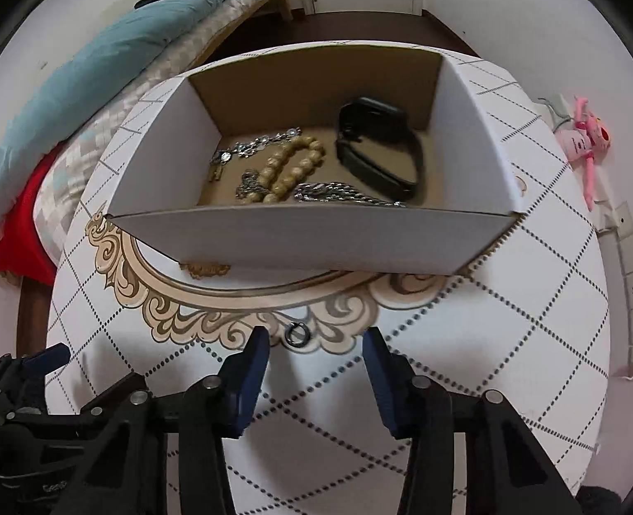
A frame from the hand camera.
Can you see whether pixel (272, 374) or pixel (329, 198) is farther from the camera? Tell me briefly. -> Probably pixel (329, 198).
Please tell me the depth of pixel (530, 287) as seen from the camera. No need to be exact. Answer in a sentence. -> It's about 12 centimeters away.
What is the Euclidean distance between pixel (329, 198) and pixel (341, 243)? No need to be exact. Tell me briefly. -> Roughly 6 centimeters.
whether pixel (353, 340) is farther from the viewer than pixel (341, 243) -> yep
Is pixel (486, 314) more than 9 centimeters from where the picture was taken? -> yep
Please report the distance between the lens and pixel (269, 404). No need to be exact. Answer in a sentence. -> I'd estimate 12 centimeters.
